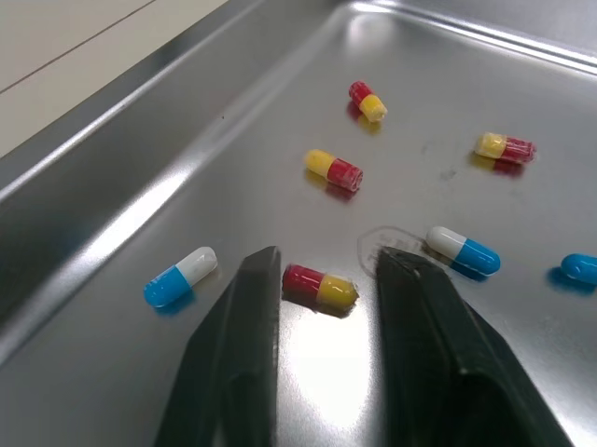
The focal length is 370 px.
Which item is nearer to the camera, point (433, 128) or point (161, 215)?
point (161, 215)

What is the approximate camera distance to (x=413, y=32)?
17.4cm

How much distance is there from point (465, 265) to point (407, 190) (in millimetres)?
30

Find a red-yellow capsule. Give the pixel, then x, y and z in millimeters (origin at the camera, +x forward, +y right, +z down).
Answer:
(319, 288), at (97, 5, 17)

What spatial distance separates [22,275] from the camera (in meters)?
0.092

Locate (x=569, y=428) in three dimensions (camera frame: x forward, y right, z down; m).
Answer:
(0.082, 0.060, 0.046)

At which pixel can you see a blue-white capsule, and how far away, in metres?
(180, 277), 0.099 metres

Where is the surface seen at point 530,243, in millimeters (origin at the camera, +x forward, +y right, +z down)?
(109, 68, 6)

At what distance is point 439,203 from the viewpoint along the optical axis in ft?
0.384

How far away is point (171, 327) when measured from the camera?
9.5cm

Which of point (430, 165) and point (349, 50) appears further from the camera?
point (349, 50)

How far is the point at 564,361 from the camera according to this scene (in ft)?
0.294

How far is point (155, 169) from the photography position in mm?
115

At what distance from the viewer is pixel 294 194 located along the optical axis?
4.71 inches

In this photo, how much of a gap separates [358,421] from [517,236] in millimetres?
72

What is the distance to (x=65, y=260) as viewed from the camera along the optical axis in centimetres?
9.9

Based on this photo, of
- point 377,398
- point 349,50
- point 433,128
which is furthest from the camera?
point 349,50

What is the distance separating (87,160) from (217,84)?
0.172 feet

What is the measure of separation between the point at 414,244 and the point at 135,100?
95mm
